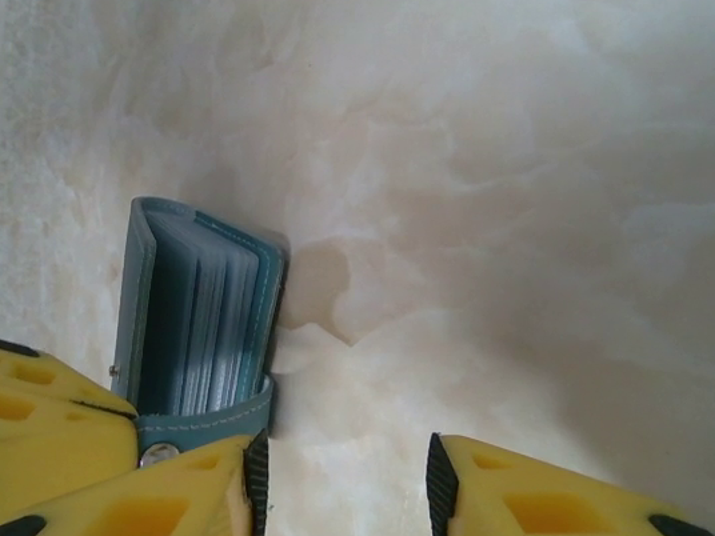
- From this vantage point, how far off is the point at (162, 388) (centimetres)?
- Looks like 15.7 cm.
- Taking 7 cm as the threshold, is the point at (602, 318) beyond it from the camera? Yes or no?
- Yes
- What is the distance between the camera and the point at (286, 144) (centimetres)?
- The point at (286, 144) sits about 16.2 cm away.
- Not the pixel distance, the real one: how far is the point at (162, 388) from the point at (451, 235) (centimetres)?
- The distance is about 9.9 cm.
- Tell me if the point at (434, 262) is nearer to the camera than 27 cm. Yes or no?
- Yes
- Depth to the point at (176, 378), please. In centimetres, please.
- Depth: 15.7 cm.
